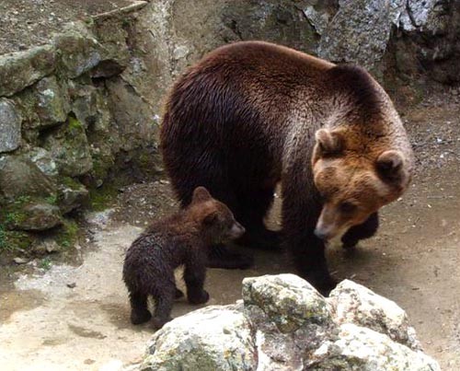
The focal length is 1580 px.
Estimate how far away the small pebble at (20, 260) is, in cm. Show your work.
Endpoints: (12, 259), (28, 261)
True size ≈ 13.5 cm
Size in pixels = sqrt((28 - 12)^2 + (261 - 259)^2) = 16 px
Distance from the camera = focal length * true size / size in pixels = 1580 * 13.5 / 16 = 1333.1 cm
